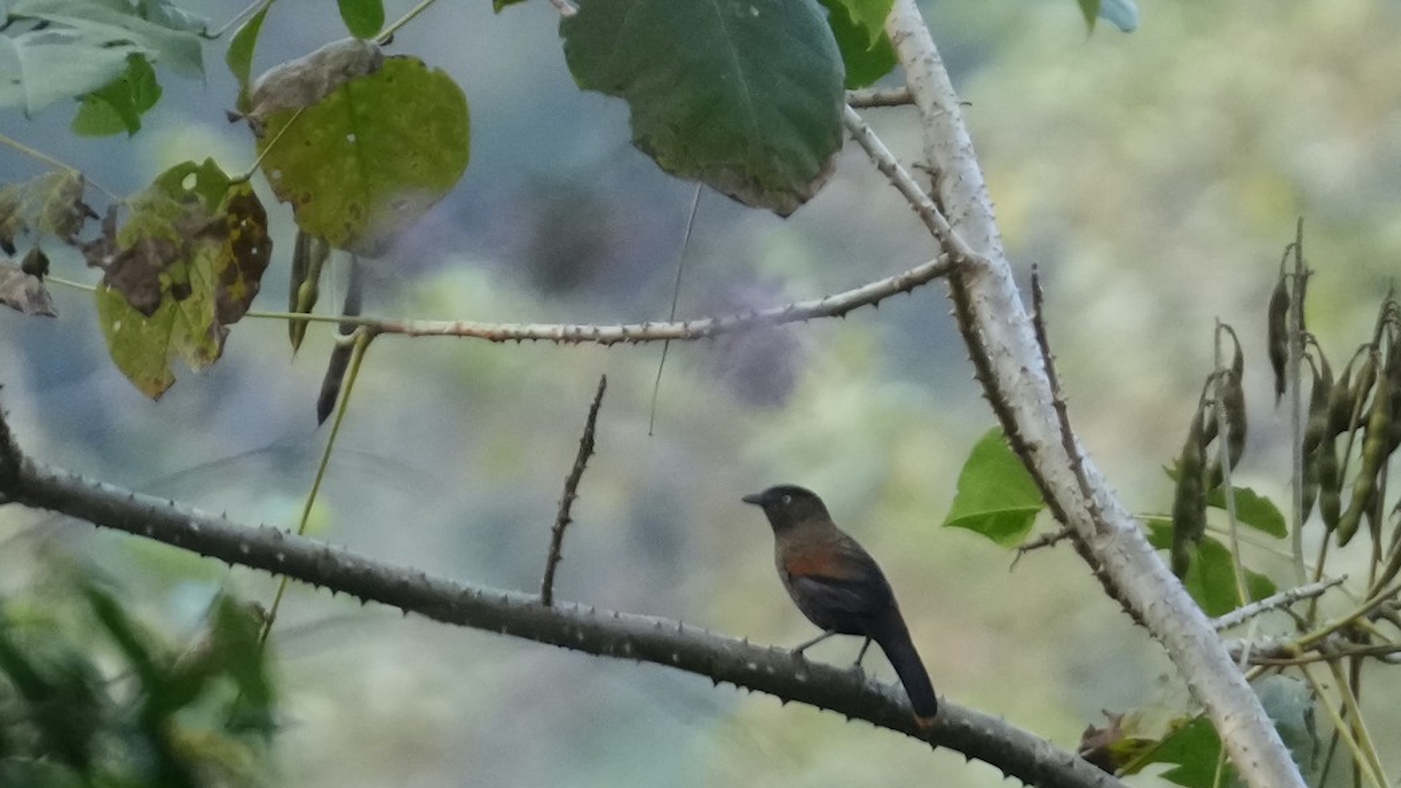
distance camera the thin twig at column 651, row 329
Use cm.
153.4 cm
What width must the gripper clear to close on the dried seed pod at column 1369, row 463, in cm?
1.9 cm
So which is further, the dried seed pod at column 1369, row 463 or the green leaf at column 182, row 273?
the dried seed pod
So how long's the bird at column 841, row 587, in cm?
21.8 cm
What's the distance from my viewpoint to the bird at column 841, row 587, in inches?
75.3 in
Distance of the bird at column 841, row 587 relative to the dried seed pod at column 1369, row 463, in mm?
405 mm
